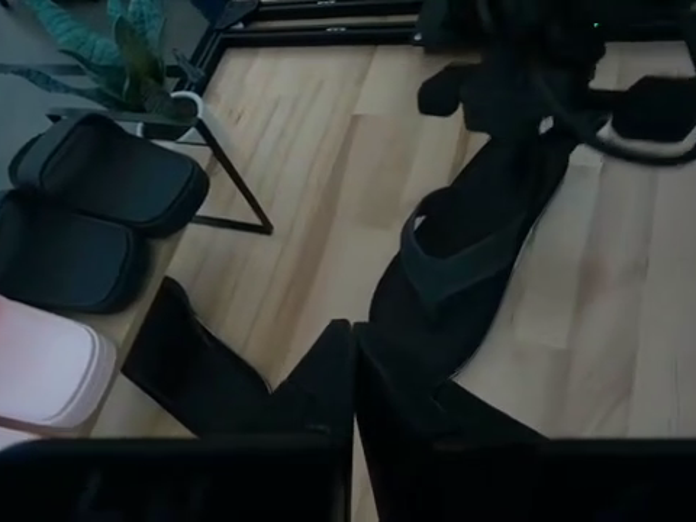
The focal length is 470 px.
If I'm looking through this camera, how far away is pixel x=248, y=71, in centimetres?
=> Pixel x=248, y=71 sits about 68cm away.
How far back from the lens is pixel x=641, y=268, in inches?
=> I'd estimate 17in.
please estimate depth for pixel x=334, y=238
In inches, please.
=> About 21in from the camera.
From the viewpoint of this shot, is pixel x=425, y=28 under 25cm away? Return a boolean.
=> False
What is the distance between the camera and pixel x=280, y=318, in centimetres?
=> Approximately 50cm.
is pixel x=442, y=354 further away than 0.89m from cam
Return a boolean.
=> False
